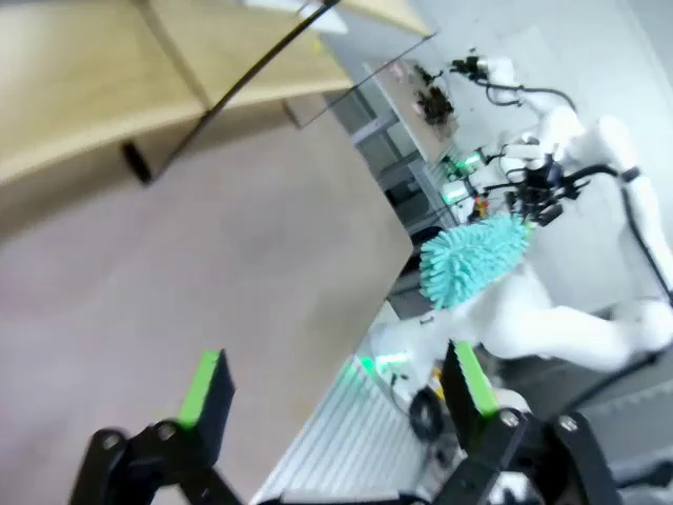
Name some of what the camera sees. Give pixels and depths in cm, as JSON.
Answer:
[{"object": "shelves", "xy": [85, 74], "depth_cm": 25.8}]

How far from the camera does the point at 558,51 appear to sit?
2.428 meters

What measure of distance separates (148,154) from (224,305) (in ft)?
0.774

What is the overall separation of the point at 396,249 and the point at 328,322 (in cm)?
34.6

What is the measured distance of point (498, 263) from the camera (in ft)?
1.756

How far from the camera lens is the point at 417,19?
584 millimetres

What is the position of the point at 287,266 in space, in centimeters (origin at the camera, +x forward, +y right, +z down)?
(60.5, -7.9, 1.3)

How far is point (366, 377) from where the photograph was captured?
2.859 ft

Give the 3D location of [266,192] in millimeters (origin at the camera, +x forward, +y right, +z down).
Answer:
(630, -119, -112)

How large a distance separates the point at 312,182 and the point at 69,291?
0.507 meters

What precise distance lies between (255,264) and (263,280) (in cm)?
2.6

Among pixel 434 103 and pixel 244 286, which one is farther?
pixel 434 103

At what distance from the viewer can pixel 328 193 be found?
771 mm

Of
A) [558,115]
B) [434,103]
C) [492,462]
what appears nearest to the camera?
[492,462]

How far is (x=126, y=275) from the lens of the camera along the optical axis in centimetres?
39.3

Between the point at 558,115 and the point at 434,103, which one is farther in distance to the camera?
the point at 434,103

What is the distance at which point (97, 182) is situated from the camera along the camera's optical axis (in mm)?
398

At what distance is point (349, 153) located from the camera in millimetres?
903
